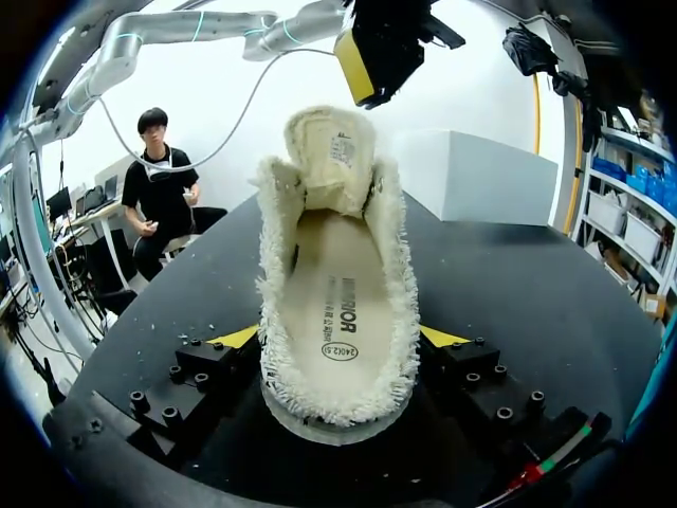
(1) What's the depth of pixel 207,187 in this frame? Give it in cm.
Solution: It's about 154.0 centimeters away.
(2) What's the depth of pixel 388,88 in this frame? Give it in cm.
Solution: It's about 8.3 centimeters away.
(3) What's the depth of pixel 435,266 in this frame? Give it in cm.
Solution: It's about 20.8 centimeters away.
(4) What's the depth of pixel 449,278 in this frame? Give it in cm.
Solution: It's about 18.8 centimeters away.
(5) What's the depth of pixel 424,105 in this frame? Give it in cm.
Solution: It's about 123.6 centimeters away.
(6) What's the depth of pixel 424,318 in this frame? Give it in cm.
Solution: It's about 14.8 centimeters away.
